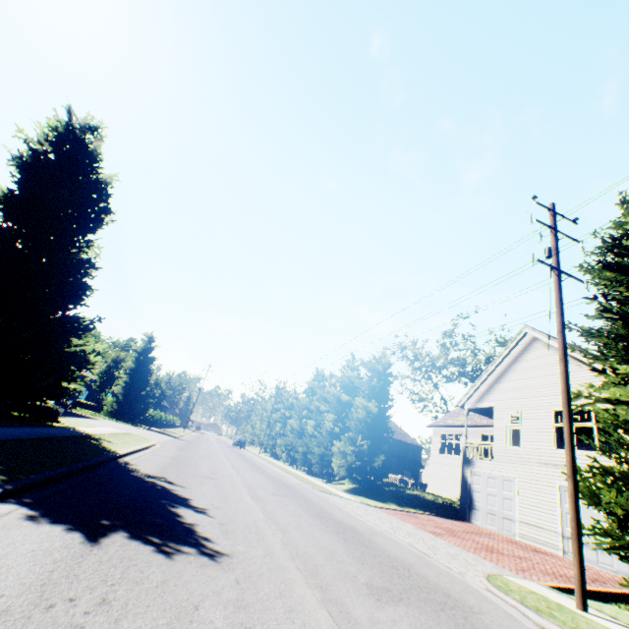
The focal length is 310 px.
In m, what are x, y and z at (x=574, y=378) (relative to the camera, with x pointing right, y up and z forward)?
(12.95, -3.21, 15.66)

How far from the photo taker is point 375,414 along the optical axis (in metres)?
23.3

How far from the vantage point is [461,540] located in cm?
1302

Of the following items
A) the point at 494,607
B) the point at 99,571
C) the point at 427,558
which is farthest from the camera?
the point at 427,558

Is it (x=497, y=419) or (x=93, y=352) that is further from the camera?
(x=497, y=419)

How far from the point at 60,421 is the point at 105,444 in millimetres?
6810

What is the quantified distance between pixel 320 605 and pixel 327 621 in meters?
0.37

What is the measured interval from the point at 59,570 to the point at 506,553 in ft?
48.8

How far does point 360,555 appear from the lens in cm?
658

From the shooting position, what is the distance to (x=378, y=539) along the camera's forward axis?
8.84 metres

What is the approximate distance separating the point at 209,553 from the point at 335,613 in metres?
1.91

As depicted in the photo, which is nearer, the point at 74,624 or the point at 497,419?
the point at 74,624

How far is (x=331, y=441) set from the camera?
1098 inches

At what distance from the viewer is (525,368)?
60.6 ft

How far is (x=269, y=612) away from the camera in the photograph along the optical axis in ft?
11.0

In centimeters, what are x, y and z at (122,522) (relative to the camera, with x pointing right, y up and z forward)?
(-293, -317, 479)

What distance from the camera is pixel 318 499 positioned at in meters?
13.8

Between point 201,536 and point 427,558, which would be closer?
point 201,536

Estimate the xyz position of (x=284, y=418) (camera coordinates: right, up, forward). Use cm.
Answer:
(-469, -1624, 4925)

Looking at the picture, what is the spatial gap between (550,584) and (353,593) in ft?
27.0

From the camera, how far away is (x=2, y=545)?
10.6ft

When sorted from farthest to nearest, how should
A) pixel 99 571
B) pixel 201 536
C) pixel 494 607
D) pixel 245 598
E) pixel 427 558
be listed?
pixel 427 558
pixel 494 607
pixel 201 536
pixel 245 598
pixel 99 571

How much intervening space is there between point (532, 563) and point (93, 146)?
89.7 feet
